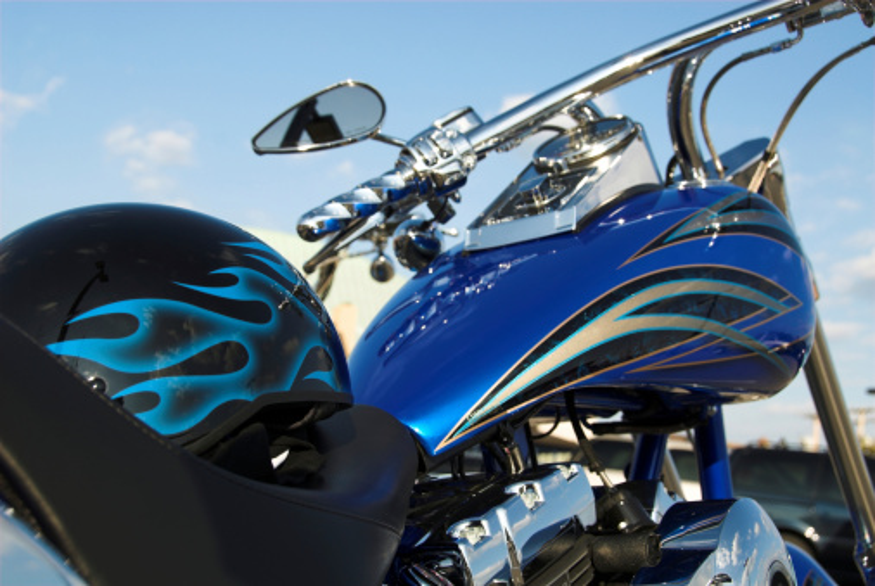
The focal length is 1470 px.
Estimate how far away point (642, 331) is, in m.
1.429
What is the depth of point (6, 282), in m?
1.117
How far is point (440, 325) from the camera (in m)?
1.399
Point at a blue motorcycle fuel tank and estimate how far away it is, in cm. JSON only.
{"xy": [599, 318], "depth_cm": 139.9}
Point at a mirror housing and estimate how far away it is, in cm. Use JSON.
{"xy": [324, 120], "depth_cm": 166.2}
